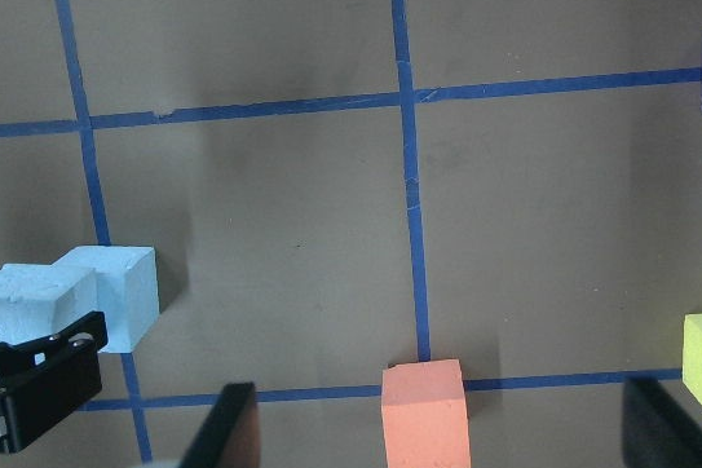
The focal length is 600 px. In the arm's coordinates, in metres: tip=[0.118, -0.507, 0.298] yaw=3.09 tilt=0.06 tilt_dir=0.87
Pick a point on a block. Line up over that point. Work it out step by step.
Block: at (422, 396)
Going straight down, the gripper lands at: (421, 191)
Gap right in the image ≈ -0.004 m
Gap up in the image ≈ -0.143 m
Image right, in the arm's axes = (cos(yaw), sin(yaw)) = (cos(3.09), sin(3.09)) = (-0.999, 0.052)
Image up, in the arm's axes = (-sin(yaw), cos(yaw)) = (-0.052, -0.999)
Move = gap right × image right + gap up × image up = -0.004 × (-0.999, 0.052) + (-0.143) × (-0.052, -0.999) = (0.011, 0.143) m
New position = tip + move = (0.118, -0.507) + (0.011, 0.143) = (0.129, -0.364) m
Distance to move = √(0.011² + 0.143²) = 0.143 m
Lined up to begin with (within 0.02 m)? 0.143 ≥ 0.02, so no
